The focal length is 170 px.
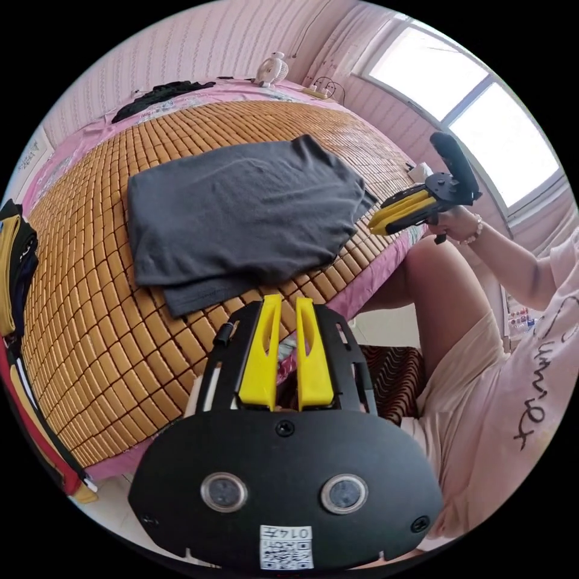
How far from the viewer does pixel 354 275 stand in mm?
303

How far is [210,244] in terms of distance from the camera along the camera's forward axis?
0.774 feet

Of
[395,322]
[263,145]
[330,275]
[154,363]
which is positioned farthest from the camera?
[395,322]

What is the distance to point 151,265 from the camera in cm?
18.6

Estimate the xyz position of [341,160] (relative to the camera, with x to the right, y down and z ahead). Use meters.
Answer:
(0.163, -0.439, 0.437)

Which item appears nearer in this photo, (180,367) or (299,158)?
(180,367)

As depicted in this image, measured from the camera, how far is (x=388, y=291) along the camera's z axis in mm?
532

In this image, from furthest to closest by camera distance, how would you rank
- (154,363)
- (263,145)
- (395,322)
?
(395,322), (263,145), (154,363)

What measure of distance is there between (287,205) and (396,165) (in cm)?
81.6

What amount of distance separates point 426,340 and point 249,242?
1.529 feet

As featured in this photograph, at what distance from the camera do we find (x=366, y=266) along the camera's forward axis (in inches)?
12.56

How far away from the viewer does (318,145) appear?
14.88 inches

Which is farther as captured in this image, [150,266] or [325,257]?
[325,257]

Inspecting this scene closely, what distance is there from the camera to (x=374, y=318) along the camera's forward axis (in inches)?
43.76

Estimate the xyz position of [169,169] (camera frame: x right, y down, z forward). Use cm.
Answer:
(-26.5, -27.3, 25.1)

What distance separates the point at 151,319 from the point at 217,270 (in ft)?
0.39

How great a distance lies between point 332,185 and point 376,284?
0.27 metres

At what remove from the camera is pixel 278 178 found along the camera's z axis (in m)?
0.32

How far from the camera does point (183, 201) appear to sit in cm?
24.0

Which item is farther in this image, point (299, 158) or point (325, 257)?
point (299, 158)

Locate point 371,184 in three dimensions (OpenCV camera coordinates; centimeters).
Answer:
(26.0, -35.4, 44.3)

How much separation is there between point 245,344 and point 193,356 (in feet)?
0.52

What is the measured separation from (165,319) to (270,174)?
349 mm
